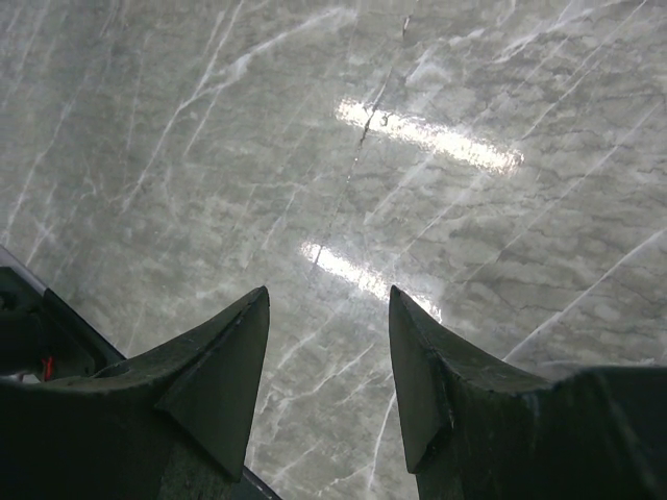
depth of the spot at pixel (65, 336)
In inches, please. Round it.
Around 15 inches.
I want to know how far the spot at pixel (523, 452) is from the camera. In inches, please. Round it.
Around 2 inches.
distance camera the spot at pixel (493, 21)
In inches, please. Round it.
Around 8 inches.
